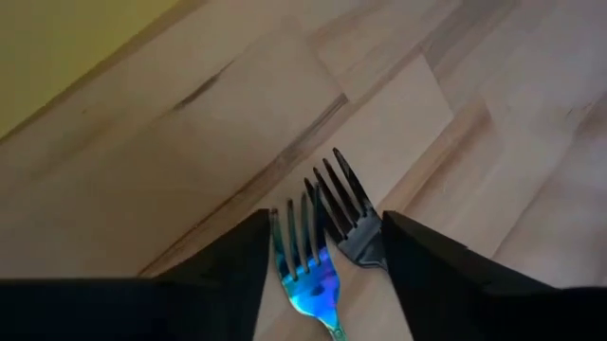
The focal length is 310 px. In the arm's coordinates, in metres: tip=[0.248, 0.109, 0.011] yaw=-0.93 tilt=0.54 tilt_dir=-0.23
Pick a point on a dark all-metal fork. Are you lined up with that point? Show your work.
Dark all-metal fork: at (355, 231)
Where the gripper would land: (303, 216)
Gap right in the image ≈ 0.027 m
Gap up in the image ≈ -0.009 m
Image right, in the arm's axes = (cos(yaw), sin(yaw)) = (cos(-0.93), sin(-0.93)) = (0.598, -0.802)
Image up, in the arm's axes = (-sin(yaw), cos(yaw)) = (0.802, 0.598)
Move = gap right * image right + gap up * image up = 0.027 * (0.598, -0.802) + (-0.009) * (0.802, 0.598) = (0.009, -0.027) m
Target = tip + move = (0.248, 0.109) + (0.009, -0.027) = (0.257, 0.082) m
Distance to move = sqrt(0.009^2 + (-0.027)^2) = 0.028 m
Lined up (within 0.02 m)? 0.028 >= 0.02, so no
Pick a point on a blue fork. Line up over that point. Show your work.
Blue fork: at (310, 284)
Where the gripper would land: (303, 216)
Gap right in the image ≈ 0.003 m
Gap up in the image ≈ -0.030 m
Image right, in the arm's axes = (cos(yaw), sin(yaw)) = (cos(-0.93), sin(-0.93)) = (0.598, -0.802)
Image up, in the arm's axes = (-sin(yaw), cos(yaw)) = (0.802, 0.598)
Move = gap right * image right + gap up * image up = 0.003 * (0.598, -0.802) + (-0.030) * (0.802, 0.598) = (-0.022, -0.020) m
Target = tip + move = (0.248, 0.109) + (-0.022, -0.020) = (0.226, 0.089) m
Distance to move = sqrt((-0.022)^2 + (-0.020)^2) = 0.030 m
Already lined up (within 0.02 m)? 0.030 >= 0.02, so no
